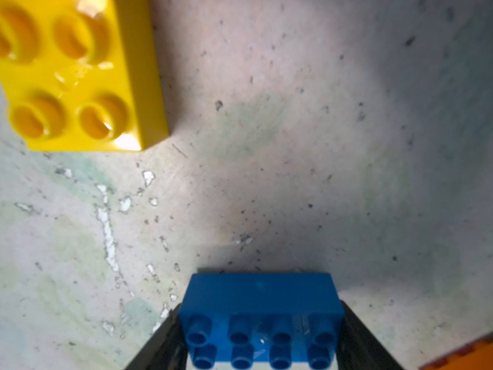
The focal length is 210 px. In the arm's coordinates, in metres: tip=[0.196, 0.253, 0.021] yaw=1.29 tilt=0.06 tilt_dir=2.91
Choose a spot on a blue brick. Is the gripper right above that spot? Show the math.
Blue brick: at (260, 308)
Spot straight below the gripper: (256, 309)
Offset right in the image ~ 0.002 m
Offset up in the image ~ 0.014 m
Image right, in the arm's axes = (cos(yaw), sin(yaw)) = (cos(1.29), sin(1.29)) = (0.277, 0.961)
Image up, in the arm's axes = (-sin(yaw), cos(yaw)) = (-0.961, 0.277)
Move = offset right * image right + offset up * image up = 0.002 * (0.277, 0.961) + 0.014 * (-0.961, 0.277) = (-0.013, 0.006) m
New position = tip + move = (0.196, 0.253) + (-0.013, 0.006) = (0.183, 0.259) m
Length of the move = sqrt((-0.013)**2 + 0.006**2) = 0.014 m
Lined up (within 0.02 m)? 0.014 < 0.02, so yes
